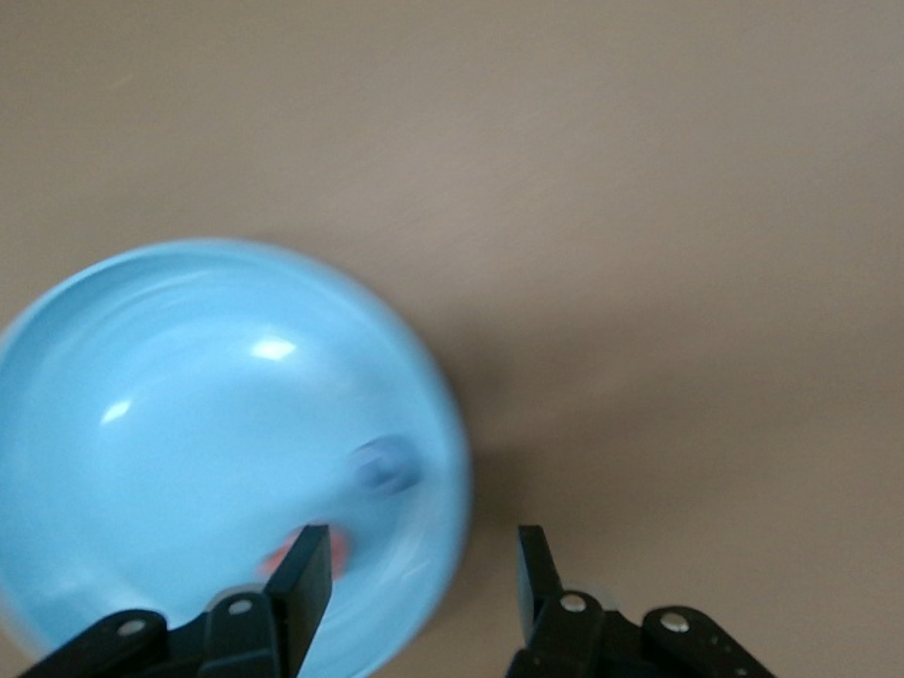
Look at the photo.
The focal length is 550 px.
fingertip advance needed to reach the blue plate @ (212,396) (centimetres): 6.8
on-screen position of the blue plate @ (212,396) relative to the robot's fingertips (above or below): above
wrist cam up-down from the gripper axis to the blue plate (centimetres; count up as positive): 3.5
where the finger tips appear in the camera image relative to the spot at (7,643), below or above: above
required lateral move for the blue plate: left
